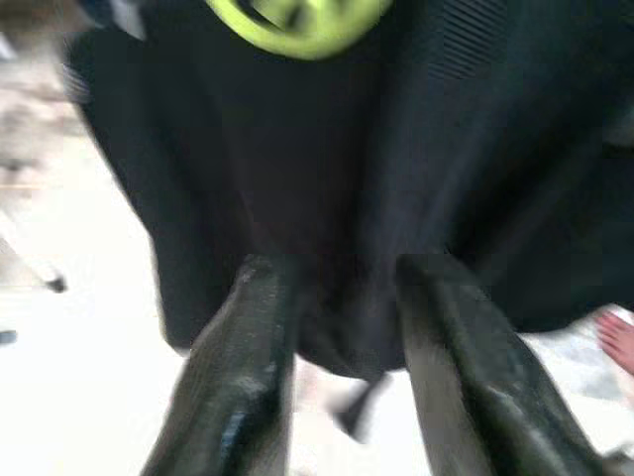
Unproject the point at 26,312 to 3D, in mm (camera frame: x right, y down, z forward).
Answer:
(-625, 158, 834)

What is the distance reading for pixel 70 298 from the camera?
0.850m

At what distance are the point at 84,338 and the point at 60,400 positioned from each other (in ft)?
0.387

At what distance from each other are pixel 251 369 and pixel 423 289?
1.39 inches

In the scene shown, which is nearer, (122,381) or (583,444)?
(583,444)

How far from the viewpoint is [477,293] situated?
0.233 ft

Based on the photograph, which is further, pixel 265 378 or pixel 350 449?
pixel 350 449

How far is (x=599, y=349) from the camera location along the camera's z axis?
841 millimetres

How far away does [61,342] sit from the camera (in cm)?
80.6

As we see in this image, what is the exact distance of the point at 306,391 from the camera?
0.766m

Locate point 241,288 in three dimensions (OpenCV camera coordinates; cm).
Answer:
(-1.5, 0.9, 7.2)

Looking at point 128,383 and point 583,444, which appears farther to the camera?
point 128,383

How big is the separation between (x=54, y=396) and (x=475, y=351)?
3.017 feet

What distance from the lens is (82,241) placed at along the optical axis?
91.8 centimetres

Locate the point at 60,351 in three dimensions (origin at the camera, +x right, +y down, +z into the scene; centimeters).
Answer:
(-52.7, 22.9, 79.7)

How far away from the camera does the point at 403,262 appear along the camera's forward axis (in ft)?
0.287

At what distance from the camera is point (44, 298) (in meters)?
0.849

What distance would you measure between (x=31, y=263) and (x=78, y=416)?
371 mm

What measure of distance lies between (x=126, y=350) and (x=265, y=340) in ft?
2.820

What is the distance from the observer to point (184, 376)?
59 mm

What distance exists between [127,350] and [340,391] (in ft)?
1.425
